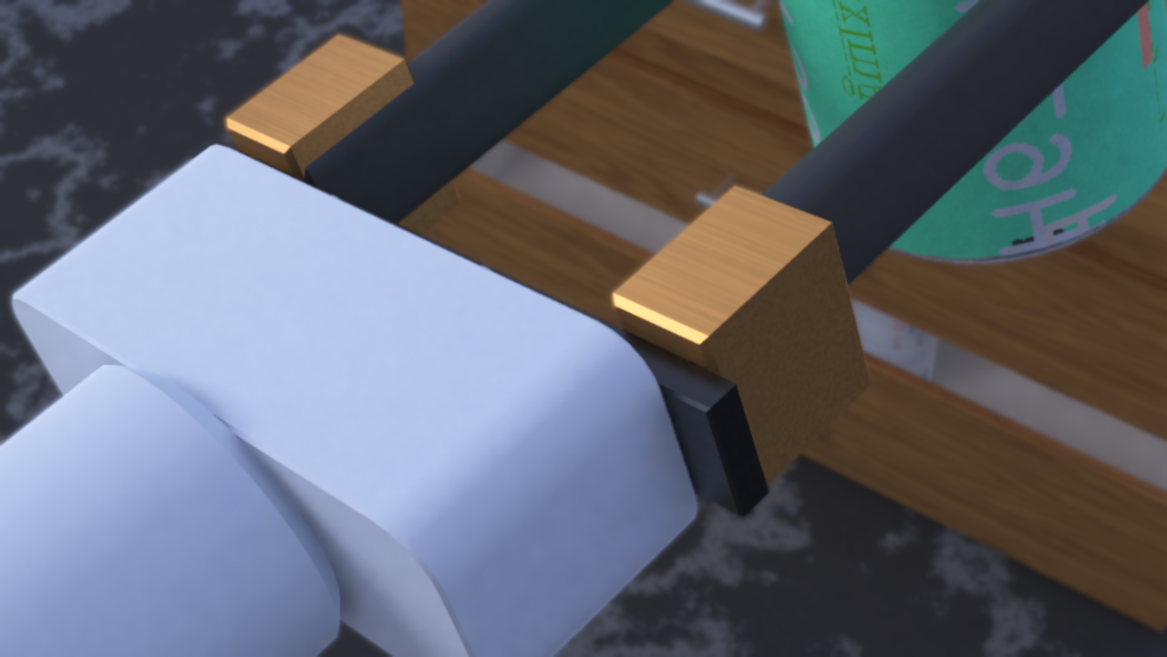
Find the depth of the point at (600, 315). 1680 millimetres.
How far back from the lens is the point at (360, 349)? 267 millimetres.
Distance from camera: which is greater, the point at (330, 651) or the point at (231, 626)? The point at (330, 651).
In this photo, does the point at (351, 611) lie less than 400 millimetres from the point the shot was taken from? Yes.
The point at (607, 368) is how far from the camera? 255 millimetres.
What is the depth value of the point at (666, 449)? 263 millimetres.
